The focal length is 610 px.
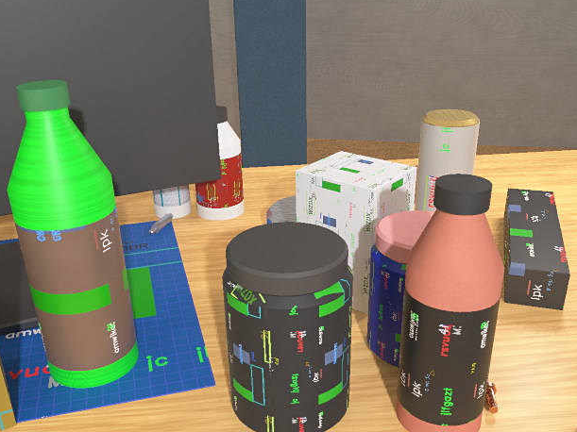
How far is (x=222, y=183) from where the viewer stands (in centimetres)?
68.4

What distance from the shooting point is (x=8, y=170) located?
52.3 cm

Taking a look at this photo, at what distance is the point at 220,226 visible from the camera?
0.685m

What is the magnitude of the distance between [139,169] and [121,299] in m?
0.180

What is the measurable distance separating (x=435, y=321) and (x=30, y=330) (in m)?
0.337

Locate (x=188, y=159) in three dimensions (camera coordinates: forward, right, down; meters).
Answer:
(0.587, -0.097, -0.054)

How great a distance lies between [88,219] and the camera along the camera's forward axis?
0.386m

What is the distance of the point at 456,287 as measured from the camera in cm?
33.2

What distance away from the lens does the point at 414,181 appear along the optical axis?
515mm

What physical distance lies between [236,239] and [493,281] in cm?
15.1

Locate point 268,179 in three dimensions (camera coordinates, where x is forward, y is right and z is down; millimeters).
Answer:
(824, -27, -49)

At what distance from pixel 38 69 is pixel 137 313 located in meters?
0.221

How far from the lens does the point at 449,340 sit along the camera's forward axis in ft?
1.134

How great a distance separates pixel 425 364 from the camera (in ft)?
1.177

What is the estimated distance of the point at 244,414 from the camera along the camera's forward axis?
0.382m

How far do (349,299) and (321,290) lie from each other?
1.16 inches

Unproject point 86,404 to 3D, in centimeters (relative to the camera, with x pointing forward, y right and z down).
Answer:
(41.3, -14.0, 13.0)
